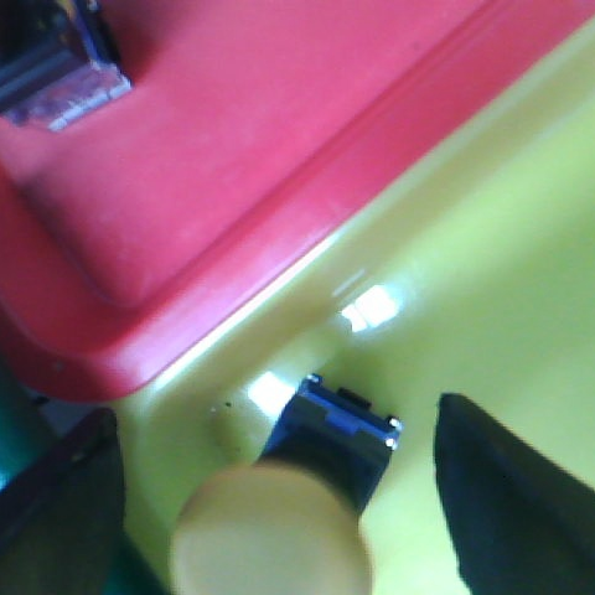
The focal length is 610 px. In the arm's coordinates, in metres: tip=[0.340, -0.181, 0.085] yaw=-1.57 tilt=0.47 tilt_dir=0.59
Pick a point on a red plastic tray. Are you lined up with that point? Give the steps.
Red plastic tray: at (99, 242)
Going straight down, the gripper lands at: (283, 449)
Error right in the picture ≈ -0.069 m
Error up in the picture ≈ 0.048 m
Picture right, in the arm's axes = (cos(yaw), sin(yaw)) = (cos(-1.57), sin(-1.57)) = (0.001, -1.000)
Picture up, in the arm's axes = (-sin(yaw), cos(yaw)) = (1.000, 0.001)
Move = error right * picture right + error up * picture up = -0.069 * (0.001, -1.000) + 0.048 * (1.000, 0.001) = (0.048, 0.069) m
Target = tip + move = (0.340, -0.181) + (0.048, 0.069) = (0.388, -0.112) m
Distance to move = sqrt(0.048^2 + 0.069^2) = 0.084 m
Lined up (within 0.02 m)? 0.084 >= 0.02, so no
